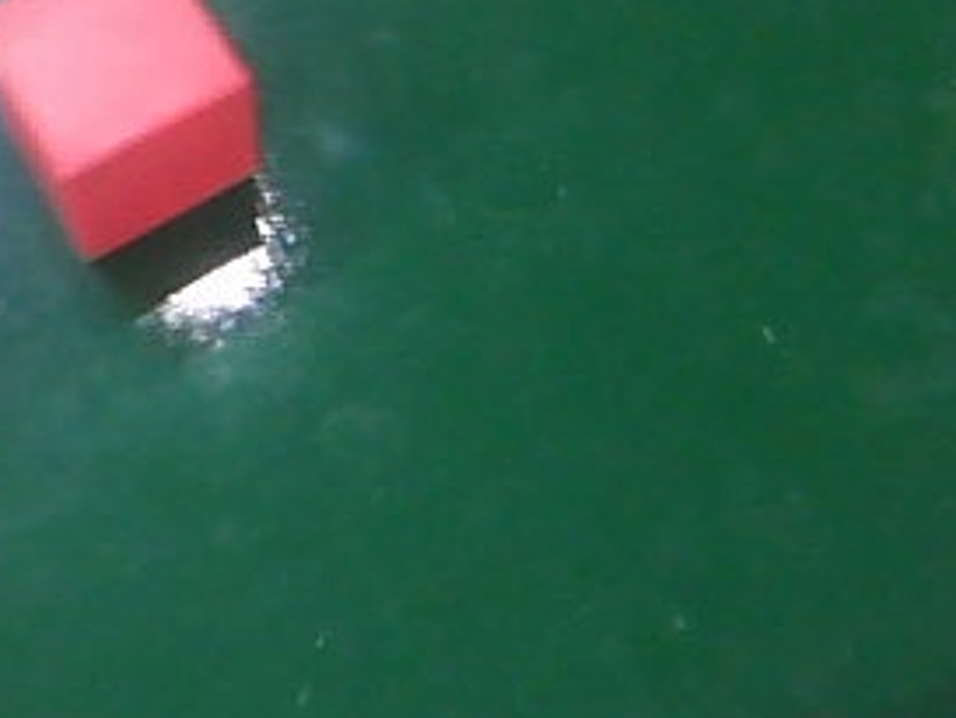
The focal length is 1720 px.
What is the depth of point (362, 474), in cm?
29.9
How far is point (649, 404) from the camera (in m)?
0.301
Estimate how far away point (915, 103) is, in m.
0.316
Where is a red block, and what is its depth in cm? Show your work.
Location: (120, 82)
Edges: (22, 145), (221, 34)
Span in the image = √((221 − 22)² + (145 − 34)²) = 228 px
Real span ≈ 3.8 cm
Depth = focal length × real span / span in the image = 1720 × 3.8 / 228 = 28.7 cm
